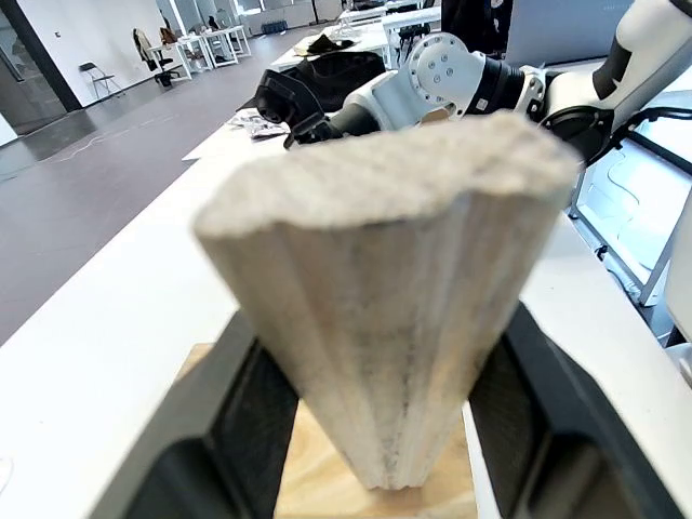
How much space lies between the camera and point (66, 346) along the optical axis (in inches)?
14.28

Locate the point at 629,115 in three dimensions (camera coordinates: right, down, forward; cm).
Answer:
(24.7, -15.1, 30.4)

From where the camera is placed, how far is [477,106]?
1.138 feet

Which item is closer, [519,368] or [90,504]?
[519,368]

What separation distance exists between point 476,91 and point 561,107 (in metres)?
0.084

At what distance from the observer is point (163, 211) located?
577mm

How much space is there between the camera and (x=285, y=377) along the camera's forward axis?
0.070 m

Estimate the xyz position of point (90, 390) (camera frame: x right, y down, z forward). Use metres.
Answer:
(-0.266, 0.111, 0.316)

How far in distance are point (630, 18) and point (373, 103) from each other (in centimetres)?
23.1

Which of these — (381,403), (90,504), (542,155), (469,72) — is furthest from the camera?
(469,72)

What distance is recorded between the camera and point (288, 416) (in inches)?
2.79

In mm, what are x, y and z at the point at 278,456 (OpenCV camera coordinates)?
(-18, 37, 68)

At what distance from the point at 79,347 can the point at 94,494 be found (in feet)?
0.596

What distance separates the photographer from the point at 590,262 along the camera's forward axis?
0.342 metres

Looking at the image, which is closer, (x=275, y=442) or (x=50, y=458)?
(x=275, y=442)

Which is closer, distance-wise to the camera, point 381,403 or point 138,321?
point 381,403

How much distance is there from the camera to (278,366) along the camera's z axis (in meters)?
0.067

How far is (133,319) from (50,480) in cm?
17.2

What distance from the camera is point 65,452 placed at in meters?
0.271

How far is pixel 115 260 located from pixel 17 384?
0.201 meters

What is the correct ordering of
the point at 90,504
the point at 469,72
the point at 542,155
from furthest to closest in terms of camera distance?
the point at 469,72
the point at 90,504
the point at 542,155

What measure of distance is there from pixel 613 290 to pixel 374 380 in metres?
0.338

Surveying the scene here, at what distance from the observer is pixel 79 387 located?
1.052 ft
